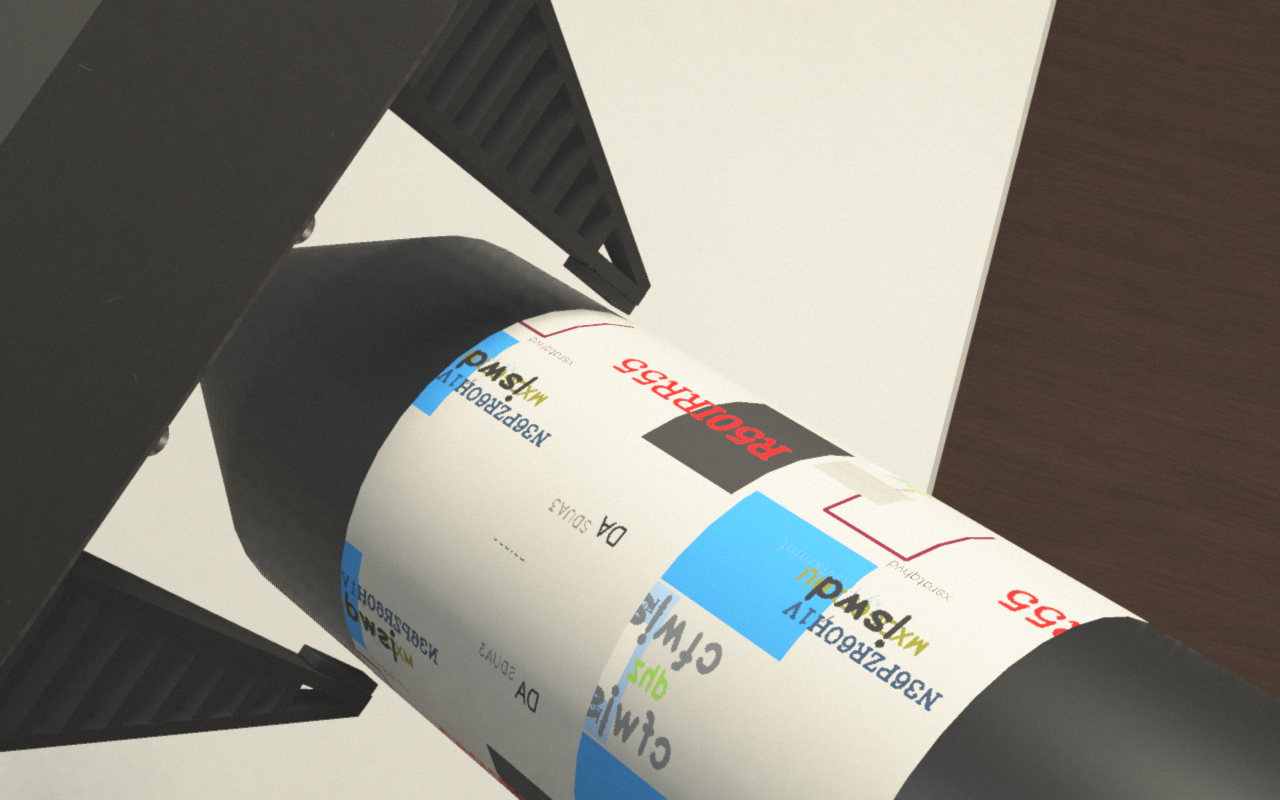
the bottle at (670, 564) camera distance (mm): 280
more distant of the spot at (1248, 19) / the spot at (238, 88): spot at (1248, 19)
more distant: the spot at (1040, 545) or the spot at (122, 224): spot at (1040, 545)
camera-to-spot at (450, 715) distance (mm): 311
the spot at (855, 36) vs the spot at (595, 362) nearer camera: spot at (595, 362)
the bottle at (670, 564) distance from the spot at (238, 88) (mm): 90
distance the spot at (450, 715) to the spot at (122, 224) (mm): 106
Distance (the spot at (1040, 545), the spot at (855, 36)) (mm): 822
